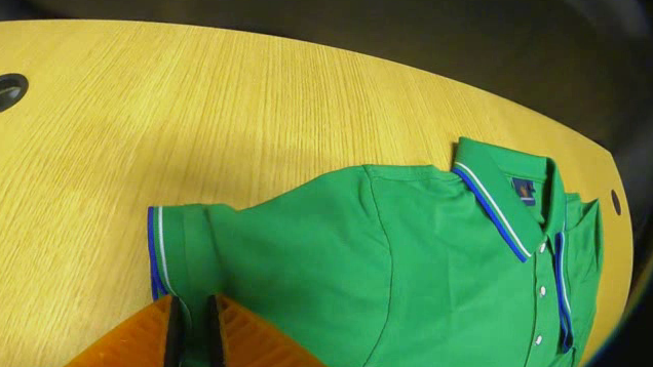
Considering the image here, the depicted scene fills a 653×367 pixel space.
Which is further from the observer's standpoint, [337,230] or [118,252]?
[337,230]

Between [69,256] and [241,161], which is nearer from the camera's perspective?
[69,256]

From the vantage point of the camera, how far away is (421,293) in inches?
7.17

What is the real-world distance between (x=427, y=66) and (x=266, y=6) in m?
0.179

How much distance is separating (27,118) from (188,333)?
0.625ft

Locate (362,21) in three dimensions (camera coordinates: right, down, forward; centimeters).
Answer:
(4.7, -16.6, 27.5)

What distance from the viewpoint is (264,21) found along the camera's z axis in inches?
10.64

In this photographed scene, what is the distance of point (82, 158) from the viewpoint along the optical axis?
150mm

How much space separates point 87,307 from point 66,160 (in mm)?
100

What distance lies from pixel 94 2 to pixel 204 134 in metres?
0.219

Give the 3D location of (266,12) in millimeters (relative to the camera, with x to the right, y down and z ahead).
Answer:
(-42, -177, 263)

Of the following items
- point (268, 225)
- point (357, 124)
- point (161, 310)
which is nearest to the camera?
point (161, 310)

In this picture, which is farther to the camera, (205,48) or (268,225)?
(205,48)

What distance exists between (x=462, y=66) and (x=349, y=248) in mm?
267

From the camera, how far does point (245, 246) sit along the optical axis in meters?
0.159

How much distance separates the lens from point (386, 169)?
0.725 feet

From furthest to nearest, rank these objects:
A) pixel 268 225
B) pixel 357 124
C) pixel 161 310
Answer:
1. pixel 357 124
2. pixel 268 225
3. pixel 161 310

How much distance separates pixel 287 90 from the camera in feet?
0.773

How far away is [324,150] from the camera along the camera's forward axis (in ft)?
0.697

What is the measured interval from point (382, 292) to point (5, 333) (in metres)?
0.197

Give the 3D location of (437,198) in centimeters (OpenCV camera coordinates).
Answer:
(8.1, 1.2, 22.5)

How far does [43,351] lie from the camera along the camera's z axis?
0.296 feet

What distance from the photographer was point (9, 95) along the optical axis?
0.488ft
